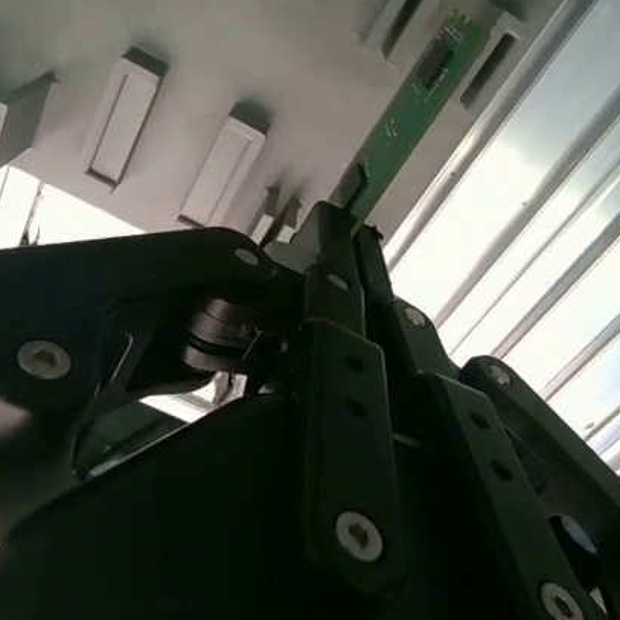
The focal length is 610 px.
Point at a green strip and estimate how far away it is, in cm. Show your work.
Position in the image: (456, 46)
Edges: (345, 210), (472, 23)
Size in the image = sqrt((472 - 345)**2 + (210 - 23)**2) = 226 px
Physical size ~ 5.7 cm
Distance = focal length * physical size / size in the image = 610 * 5.7 / 226 = 15.4 cm
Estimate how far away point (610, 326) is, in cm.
30.6
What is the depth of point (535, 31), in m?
0.231
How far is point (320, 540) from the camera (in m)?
0.062
